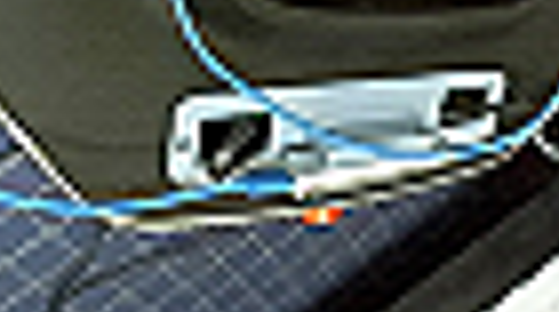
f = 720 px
Straight-line distance, the surface at (483, 204) to the surface at (195, 172): 89.7 cm.
Of the surface at (227, 244) and the surface at (483, 204), the one sitting further away is the surface at (483, 204).
Between the surface at (515, 36) and the surface at (227, 244), the distance is 59.8 cm.
Seen from the camera, the surface at (195, 172) lies at a depth of 37.9 cm.
The camera sees the surface at (59, 84) at a depth of 33.1 cm.
Measured from the camera, the surface at (467, 300) is 92.3 cm away.
Seen from the camera, the surface at (515, 36) lies at a depth of 43.9 cm.
